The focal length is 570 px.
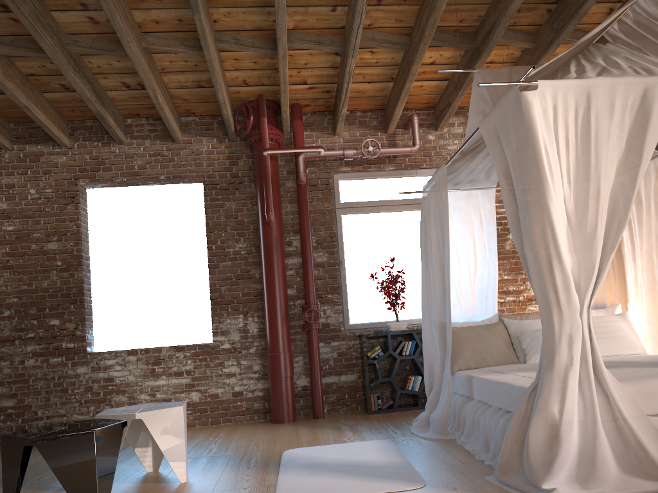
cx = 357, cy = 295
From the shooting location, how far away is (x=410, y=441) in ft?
14.4

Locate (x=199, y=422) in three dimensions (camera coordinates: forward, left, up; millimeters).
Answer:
(6008, 1666, -1350)

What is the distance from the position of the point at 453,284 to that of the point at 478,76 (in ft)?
5.96

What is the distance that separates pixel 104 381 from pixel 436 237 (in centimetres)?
379

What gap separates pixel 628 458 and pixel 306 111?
4946mm

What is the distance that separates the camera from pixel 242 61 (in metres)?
5.19

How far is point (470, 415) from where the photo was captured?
4.04 m

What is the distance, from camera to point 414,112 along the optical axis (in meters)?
6.51

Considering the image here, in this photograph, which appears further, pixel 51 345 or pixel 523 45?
pixel 51 345

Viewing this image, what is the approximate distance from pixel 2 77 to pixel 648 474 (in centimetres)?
546

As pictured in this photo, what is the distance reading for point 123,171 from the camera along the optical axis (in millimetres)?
6108

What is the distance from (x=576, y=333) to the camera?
2.83 meters

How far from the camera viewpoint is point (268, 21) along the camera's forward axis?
4629 millimetres

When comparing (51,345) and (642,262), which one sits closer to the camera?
(642,262)

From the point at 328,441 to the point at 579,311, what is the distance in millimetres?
2477

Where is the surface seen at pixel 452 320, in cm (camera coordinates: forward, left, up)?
(507, -85, -22)

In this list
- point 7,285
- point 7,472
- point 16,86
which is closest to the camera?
point 7,472

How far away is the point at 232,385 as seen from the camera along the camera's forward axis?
6074 mm

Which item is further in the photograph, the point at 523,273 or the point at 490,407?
the point at 523,273

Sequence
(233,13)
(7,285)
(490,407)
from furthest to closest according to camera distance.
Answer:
(7,285)
(233,13)
(490,407)

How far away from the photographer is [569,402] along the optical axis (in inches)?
109

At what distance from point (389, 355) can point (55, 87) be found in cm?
426

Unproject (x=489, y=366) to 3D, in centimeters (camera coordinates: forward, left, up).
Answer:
(471, -110, -59)
